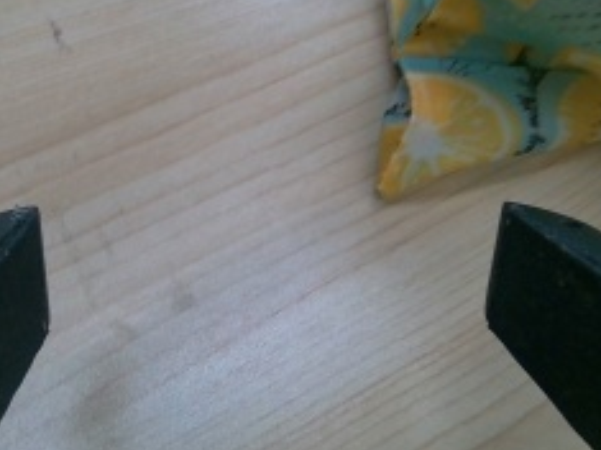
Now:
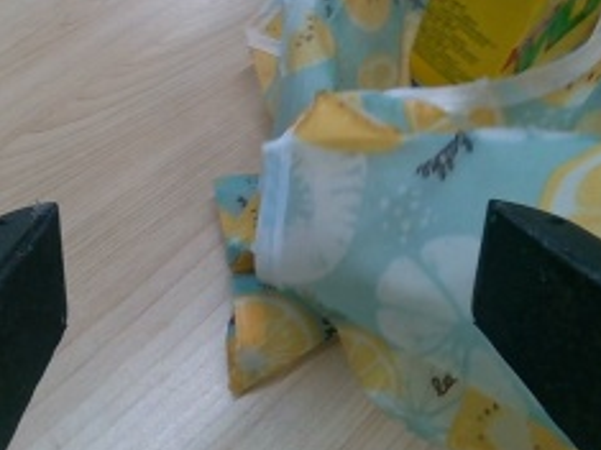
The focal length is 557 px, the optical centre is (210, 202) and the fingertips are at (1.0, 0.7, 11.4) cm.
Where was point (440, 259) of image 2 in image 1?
out of view
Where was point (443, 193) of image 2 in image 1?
out of view
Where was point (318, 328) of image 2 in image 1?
[521, 127]
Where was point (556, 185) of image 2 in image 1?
out of view
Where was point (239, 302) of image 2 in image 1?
[416, 77]
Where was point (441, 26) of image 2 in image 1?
out of view
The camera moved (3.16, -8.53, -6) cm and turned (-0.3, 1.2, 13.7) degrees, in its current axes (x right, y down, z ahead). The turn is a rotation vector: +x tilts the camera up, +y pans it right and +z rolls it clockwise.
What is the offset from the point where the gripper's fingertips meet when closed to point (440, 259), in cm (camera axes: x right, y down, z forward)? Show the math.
Same point in image 1: out of view, so can't triangulate
Depth by eye ~ 15.1 cm
Right of the camera = (x - centre x) * depth / focal length = (440 - 210) * 15.1 / 557 = 6.2 cm
Down from the camera = (y - centre y) * depth / focal length = (259 - 202) * 15.1 / 557 = 1.5 cm
Offset = (right, down, depth) - fingertips = (6.2, 1.5, 15.1) - (1.0, 0.7, 11.4) = (5.2, 0.8, 3.7) cm
Between the fingers? no
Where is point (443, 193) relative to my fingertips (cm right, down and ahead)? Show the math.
Same point in image 1: out of view, so can't triangulate
Depth by eye ~ 15.1 cm
Right of the camera = (x - centre x) * depth / focal length = (443 - 210) * 15.1 / 557 = 6.3 cm
Down from the camera = (y - centre y) * depth / focal length = (193 - 202) * 15.1 / 557 = -0.2 cm
Offset = (right, down, depth) - fingertips = (6.3, -0.2, 15.1) - (1.0, 0.7, 11.4) = (5.3, -0.9, 3.7) cm
Between the fingers? no
